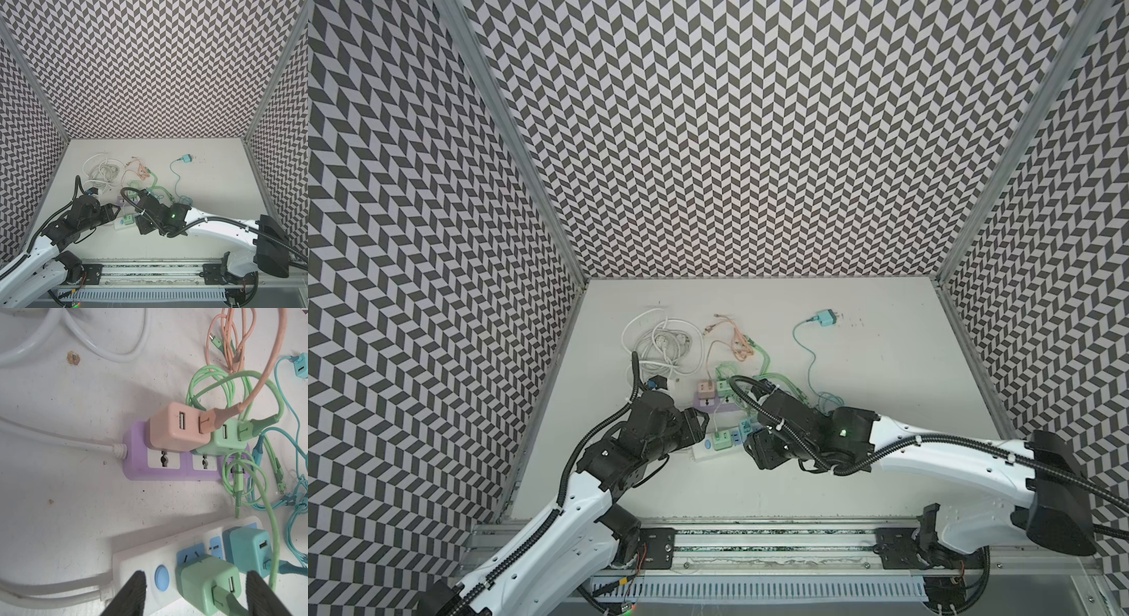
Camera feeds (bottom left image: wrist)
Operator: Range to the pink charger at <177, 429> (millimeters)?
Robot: 137 mm
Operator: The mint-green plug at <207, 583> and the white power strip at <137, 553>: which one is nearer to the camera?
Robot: the mint-green plug
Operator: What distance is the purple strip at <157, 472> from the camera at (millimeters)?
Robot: 175 mm
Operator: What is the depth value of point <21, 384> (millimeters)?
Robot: 178 mm
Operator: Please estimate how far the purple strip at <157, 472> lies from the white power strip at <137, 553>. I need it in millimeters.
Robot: 70 mm
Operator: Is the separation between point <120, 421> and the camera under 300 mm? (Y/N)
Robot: Y
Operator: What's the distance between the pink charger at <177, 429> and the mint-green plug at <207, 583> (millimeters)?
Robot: 113 mm
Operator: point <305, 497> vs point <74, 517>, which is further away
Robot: point <305, 497>
